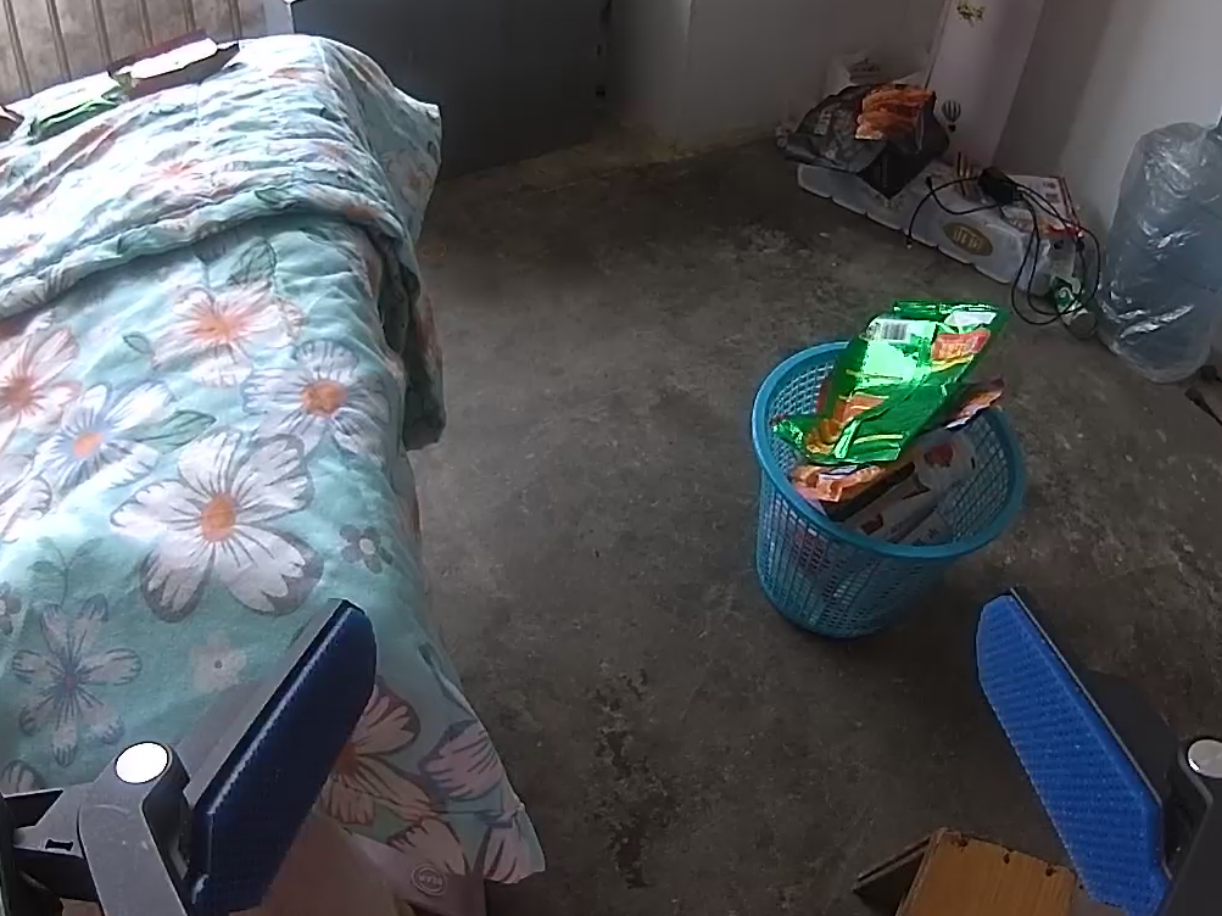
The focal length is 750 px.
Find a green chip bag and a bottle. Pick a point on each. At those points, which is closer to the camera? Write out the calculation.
Green chip bag: at (898, 370), depth ≈ 58.6 cm
Bottle: at (1197, 200), depth ≈ 89.9 cm
Depths: 58.6 < 89.9
Answer: green chip bag
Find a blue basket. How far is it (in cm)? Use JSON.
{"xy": [831, 580], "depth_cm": 63.0}
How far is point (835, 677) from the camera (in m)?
0.691
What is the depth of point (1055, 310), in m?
1.151
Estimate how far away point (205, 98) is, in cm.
40.3
